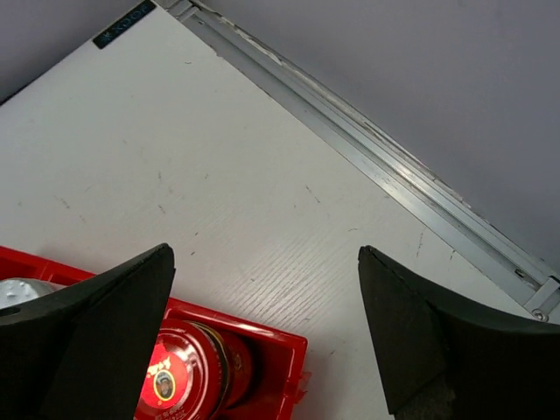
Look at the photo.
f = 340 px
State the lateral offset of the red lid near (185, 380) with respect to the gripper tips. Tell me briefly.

About 4.6 cm to the left.

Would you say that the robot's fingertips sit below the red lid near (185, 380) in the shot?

No.

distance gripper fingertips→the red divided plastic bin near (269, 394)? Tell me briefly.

The gap is 20.6 cm.

